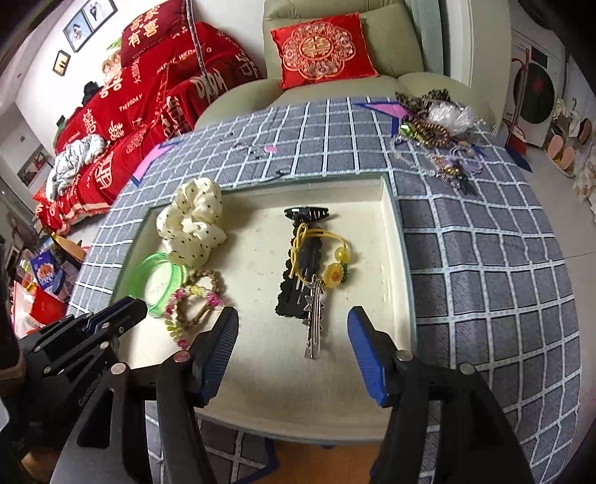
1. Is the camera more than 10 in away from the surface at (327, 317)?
no
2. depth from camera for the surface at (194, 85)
approx. 27.1 in
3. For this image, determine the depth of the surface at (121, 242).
approx. 11.8 in
